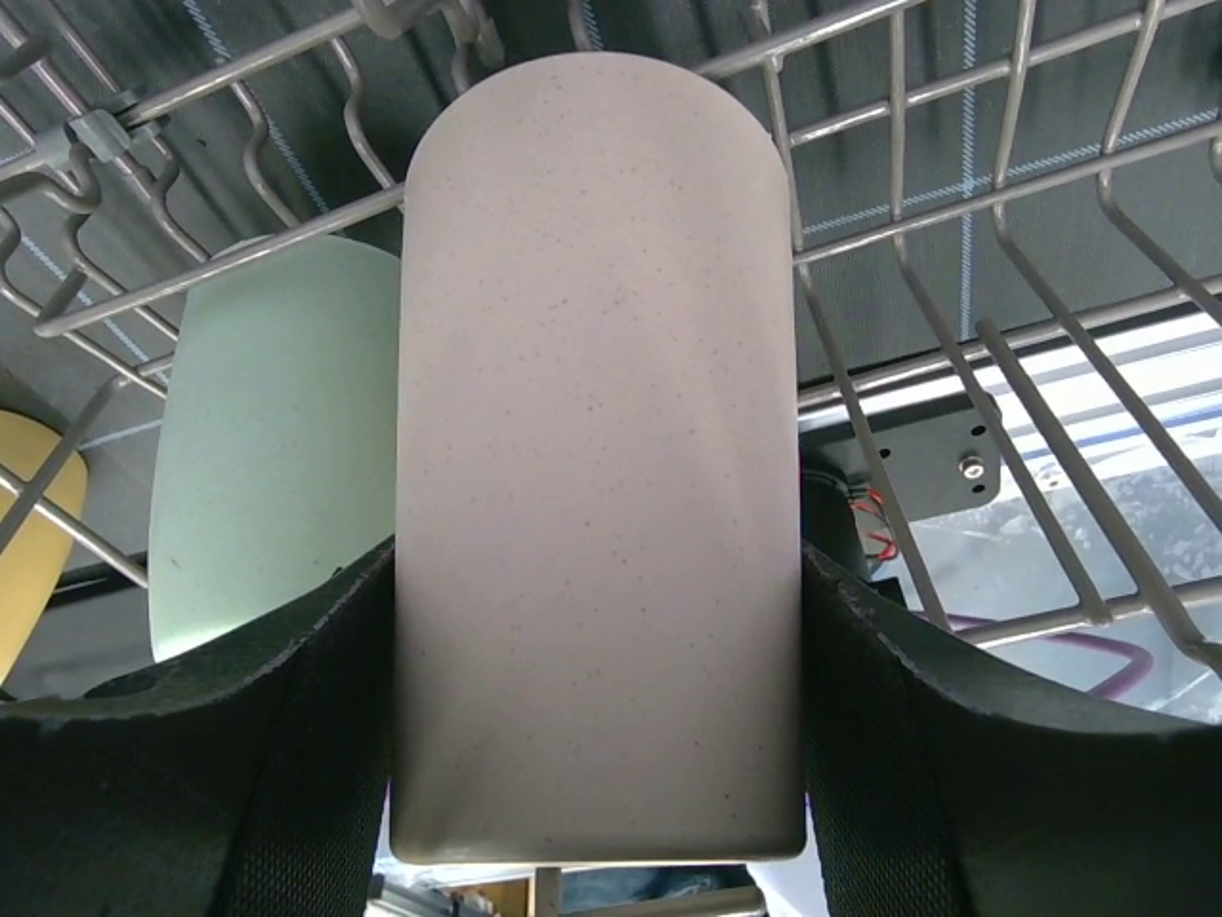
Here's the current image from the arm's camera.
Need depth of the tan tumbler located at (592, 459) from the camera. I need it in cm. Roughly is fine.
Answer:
Around 11 cm
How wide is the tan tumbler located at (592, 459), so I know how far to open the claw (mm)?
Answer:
Around 66 mm
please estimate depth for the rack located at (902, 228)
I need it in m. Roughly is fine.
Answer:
Around 0.22 m
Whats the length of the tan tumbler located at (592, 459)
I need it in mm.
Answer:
Around 121 mm
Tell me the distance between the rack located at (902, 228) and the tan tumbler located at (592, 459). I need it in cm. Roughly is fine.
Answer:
Around 16 cm
